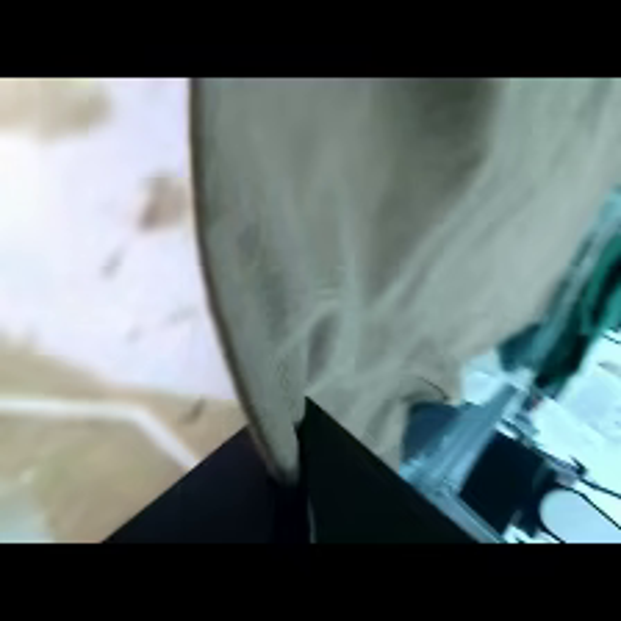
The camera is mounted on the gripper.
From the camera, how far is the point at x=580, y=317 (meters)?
I'd estimate 0.925 m.
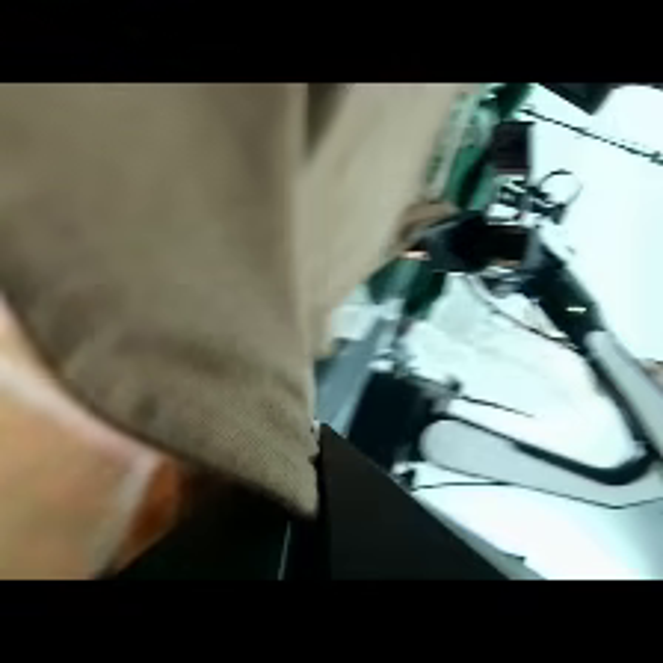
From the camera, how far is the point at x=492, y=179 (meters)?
I'd estimate 0.937 m.
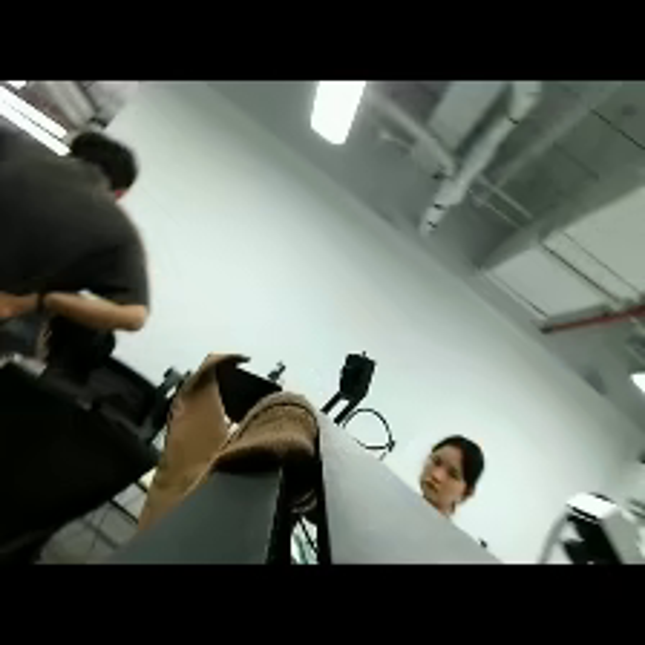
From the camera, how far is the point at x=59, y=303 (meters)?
I'd estimate 1.870 m.
